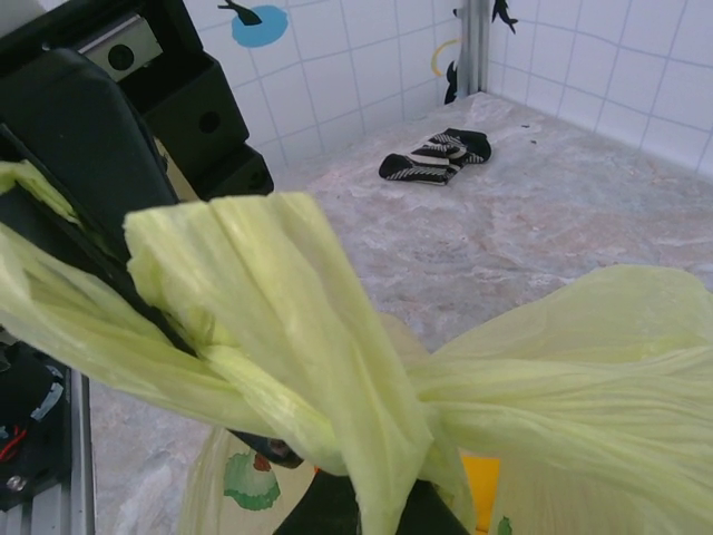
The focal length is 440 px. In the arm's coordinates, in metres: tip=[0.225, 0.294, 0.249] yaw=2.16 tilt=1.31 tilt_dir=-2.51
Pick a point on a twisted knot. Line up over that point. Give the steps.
Twisted knot: pixel (334, 390)
Where the gripper would land: (370, 427)
Error right in the picture ≈ -0.002 m
Error up in the picture ≈ -0.008 m, after correcting for the viewing angle (in raw pixels, the point is above the landing spot)
Picture right, in the arm's axes = (cos(yaw), sin(yaw)) = (cos(2.16), sin(2.16)) = (-0.556, 0.831)
Picture up, in the arm's axes = (-sin(yaw), cos(yaw)) = (-0.831, -0.556)
Move = error right × picture right + error up × picture up = -0.002 × (-0.556, 0.831) + (-0.008) × (-0.831, -0.556) = (0.008, 0.003) m
New position = tip + move = (0.225, 0.294) + (0.008, 0.003) = (0.233, 0.297) m
Length of the move = √(0.008² + 0.003²) = 0.009 m
Lined up before moving (within 0.02 m)? 0.009 < 0.02, so yes
